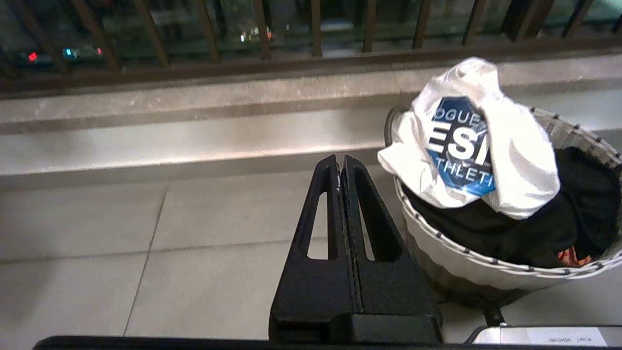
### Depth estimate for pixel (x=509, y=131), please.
45.1 centimetres.

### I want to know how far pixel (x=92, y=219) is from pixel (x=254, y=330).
59.9 centimetres.

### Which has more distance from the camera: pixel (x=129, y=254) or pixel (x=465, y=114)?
Pixel (x=129, y=254).

